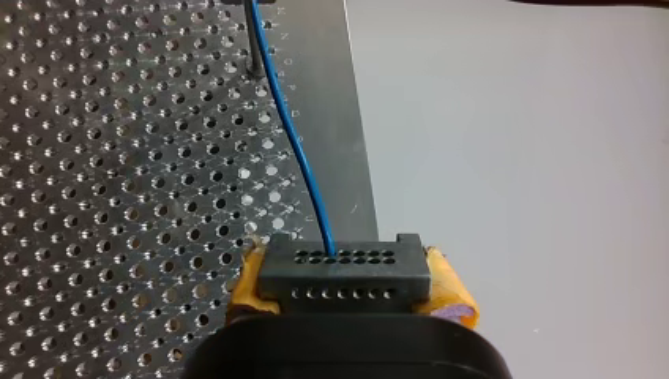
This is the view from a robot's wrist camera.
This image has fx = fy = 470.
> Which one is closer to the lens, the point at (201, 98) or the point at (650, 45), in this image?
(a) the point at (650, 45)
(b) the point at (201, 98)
(b) the point at (201, 98)
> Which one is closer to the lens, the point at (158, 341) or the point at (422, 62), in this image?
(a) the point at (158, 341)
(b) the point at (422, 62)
(a) the point at (158, 341)
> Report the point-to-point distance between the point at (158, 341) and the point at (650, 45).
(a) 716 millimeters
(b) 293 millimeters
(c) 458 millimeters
(c) 458 millimeters
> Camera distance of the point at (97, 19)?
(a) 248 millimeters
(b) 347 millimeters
(b) 347 millimeters
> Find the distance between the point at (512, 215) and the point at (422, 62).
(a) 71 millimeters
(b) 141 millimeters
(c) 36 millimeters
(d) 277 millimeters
(b) 141 millimeters
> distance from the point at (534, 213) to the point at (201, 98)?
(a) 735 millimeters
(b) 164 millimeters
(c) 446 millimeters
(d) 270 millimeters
(d) 270 millimeters
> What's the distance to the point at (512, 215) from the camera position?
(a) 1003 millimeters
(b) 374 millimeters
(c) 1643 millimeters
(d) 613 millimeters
(b) 374 millimeters
